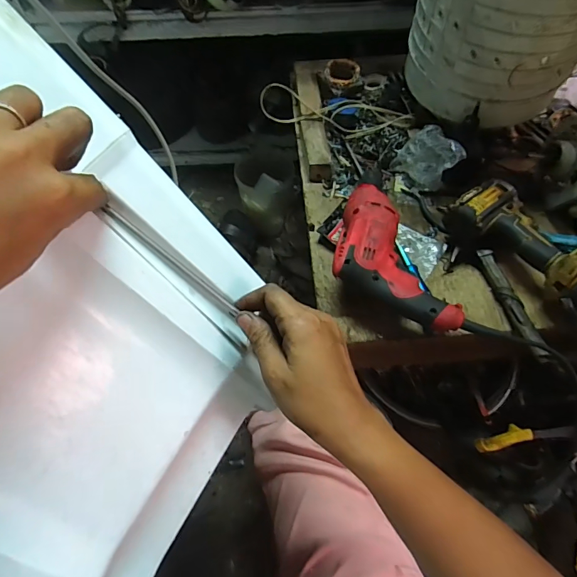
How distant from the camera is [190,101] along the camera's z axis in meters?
1.119

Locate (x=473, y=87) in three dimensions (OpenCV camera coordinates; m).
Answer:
(0.268, -0.291, 0.593)

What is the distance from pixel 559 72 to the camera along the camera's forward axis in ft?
1.867

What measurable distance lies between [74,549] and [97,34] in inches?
35.33

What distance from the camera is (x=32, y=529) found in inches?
9.83

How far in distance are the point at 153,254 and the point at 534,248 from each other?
0.493 metres

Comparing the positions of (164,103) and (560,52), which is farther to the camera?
(164,103)

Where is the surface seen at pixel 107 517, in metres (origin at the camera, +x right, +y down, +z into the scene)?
(-0.122, 0.155, 0.276)

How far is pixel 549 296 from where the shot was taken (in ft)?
1.783

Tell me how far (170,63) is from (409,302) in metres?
0.939

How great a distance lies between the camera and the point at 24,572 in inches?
9.67

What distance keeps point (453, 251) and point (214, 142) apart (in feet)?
2.672

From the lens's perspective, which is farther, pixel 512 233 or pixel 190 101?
pixel 190 101

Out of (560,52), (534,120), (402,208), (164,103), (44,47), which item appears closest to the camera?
(44,47)

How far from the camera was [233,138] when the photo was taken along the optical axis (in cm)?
117.5

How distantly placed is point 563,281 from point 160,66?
103.8cm

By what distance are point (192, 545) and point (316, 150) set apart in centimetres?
75.9

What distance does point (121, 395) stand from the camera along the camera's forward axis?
290 mm

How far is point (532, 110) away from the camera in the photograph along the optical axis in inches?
24.75

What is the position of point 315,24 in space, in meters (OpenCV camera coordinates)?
(0.053, -0.524, 0.813)

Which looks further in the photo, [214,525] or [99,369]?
[214,525]

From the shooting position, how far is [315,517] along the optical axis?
1.708 feet

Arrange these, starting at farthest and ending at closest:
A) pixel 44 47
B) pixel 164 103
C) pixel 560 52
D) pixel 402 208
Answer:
pixel 164 103 → pixel 402 208 → pixel 560 52 → pixel 44 47
